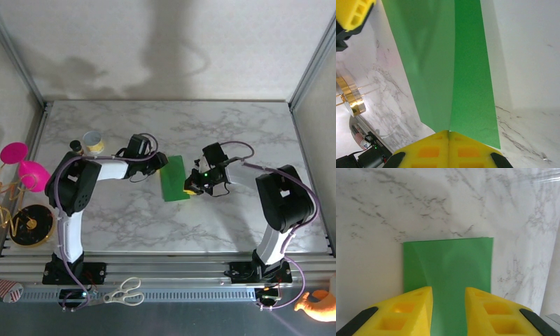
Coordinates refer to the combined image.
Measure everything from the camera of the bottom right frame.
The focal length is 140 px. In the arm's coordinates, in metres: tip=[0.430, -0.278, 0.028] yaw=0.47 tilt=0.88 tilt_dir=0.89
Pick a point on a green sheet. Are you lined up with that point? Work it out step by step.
Green sheet: pixel (448, 257)
Where the gripper would land if lowered straight down: (438, 289)
Offset right in the picture ≈ 0.010 m
Offset up in the picture ≈ 0.023 m
Picture right, in the arm's axes = (cos(yaw), sin(yaw)) = (cos(0.47), sin(0.47)) = (0.892, 0.453)
Picture up, in the arm's axes = (-sin(yaw), cos(yaw)) = (-0.453, 0.892)
Move = offset right * picture right + offset up * picture up = 0.010 * (0.892, 0.453) + 0.023 * (-0.453, 0.892) = (-0.001, 0.025) m
Target = tip + move = (0.430, -0.278) + (-0.001, 0.025) = (0.429, -0.253) m
Length of the move = sqrt((-0.001)^2 + 0.025^2) = 0.025 m
Lined up (within 0.02 m)? 0.025 >= 0.02, so no
